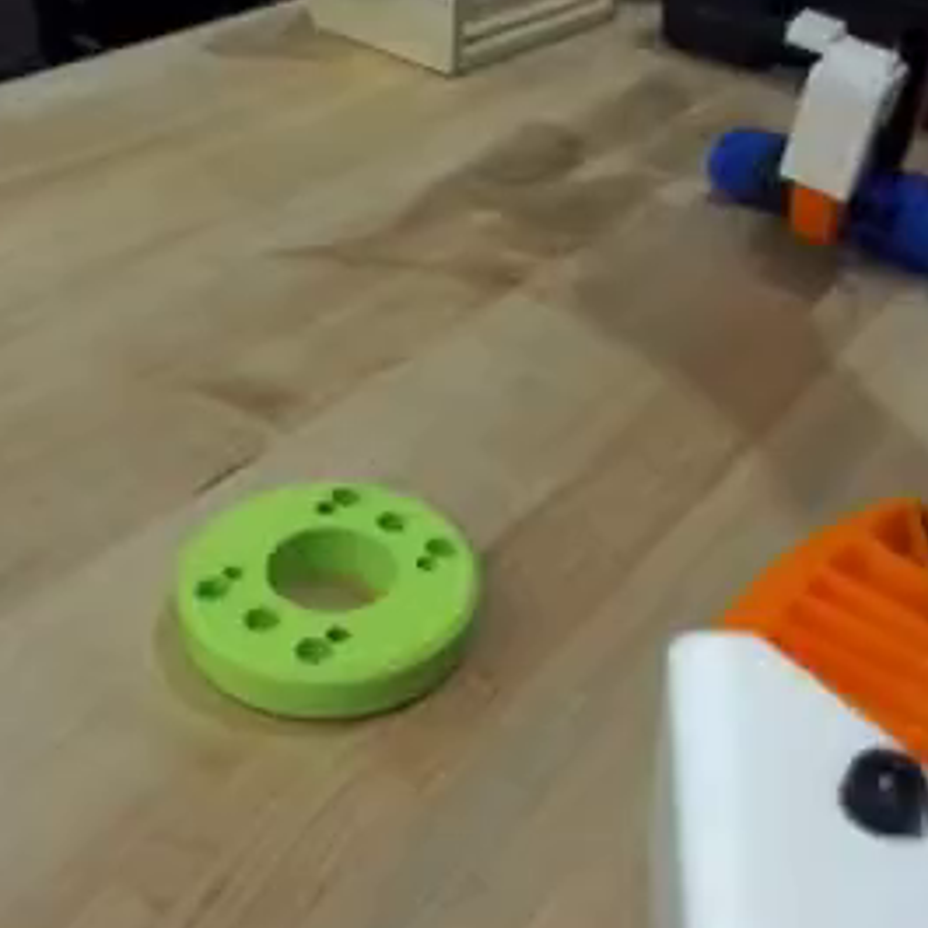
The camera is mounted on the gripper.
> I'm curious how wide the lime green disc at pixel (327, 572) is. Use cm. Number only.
9
